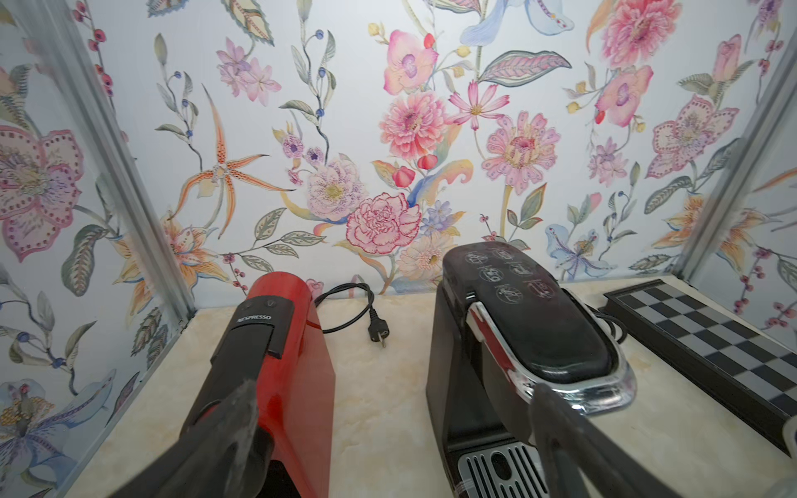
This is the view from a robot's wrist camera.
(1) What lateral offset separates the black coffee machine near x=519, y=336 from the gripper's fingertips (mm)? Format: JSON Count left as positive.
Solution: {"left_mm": -96}
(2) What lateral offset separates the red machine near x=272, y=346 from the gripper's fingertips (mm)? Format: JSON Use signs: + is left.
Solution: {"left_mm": 114}
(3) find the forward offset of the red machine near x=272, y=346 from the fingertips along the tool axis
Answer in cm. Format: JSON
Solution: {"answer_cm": 12.9}
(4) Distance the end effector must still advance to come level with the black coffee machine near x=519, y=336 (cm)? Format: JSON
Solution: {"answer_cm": 9.9}
